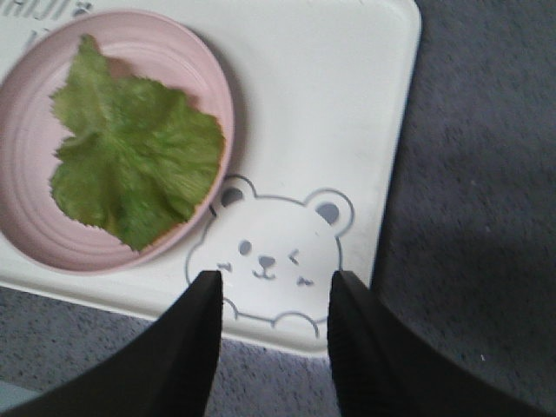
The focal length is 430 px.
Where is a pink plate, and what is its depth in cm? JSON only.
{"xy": [145, 43], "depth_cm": 34.2}
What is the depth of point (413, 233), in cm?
28.0
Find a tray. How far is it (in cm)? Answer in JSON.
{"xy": [317, 71], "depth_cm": 31.0}
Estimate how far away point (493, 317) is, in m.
0.26
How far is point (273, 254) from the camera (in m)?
0.29
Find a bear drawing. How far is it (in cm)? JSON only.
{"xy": [274, 248], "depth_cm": 29.4}
